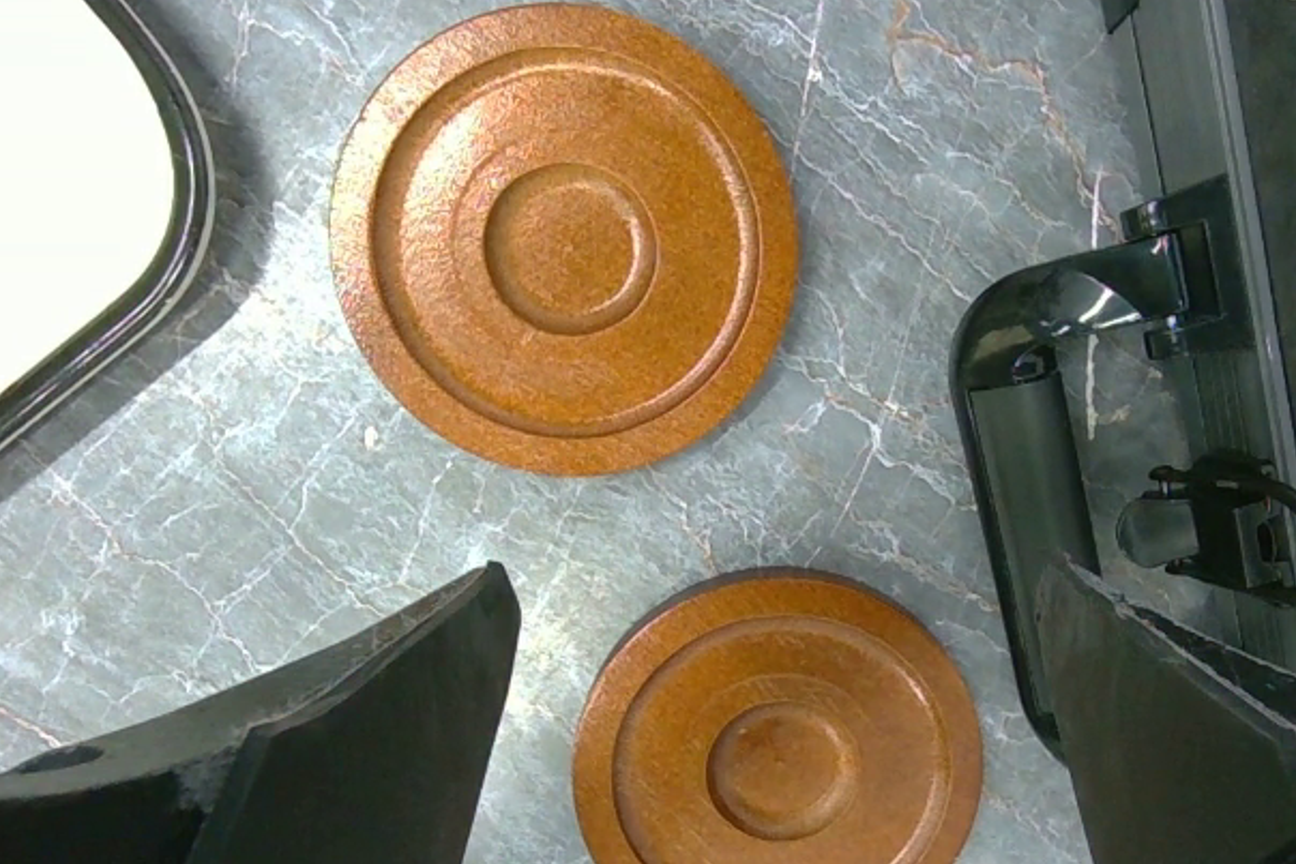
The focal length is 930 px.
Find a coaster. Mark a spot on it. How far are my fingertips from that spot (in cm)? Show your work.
Where the fingertips would meet: at (775, 585), depth ≈ 15.0 cm
Coaster: at (779, 725), depth ≈ 24.9 cm
Forward = object depth - fingertip depth = 24.9 - 15.0 = 9.9 cm
Right of the fingertips ≈ 0.0 cm
Down from the fingertips ≈ 4.9 cm
Distance = √(forward² + right² + down²) = √(9.9² + 0.0² + 4.9²) = 11.0 cm
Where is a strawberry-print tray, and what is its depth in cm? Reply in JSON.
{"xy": [48, 176], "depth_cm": 21.5}
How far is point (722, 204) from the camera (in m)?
0.221
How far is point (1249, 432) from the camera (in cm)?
20.5
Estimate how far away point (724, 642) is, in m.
0.239
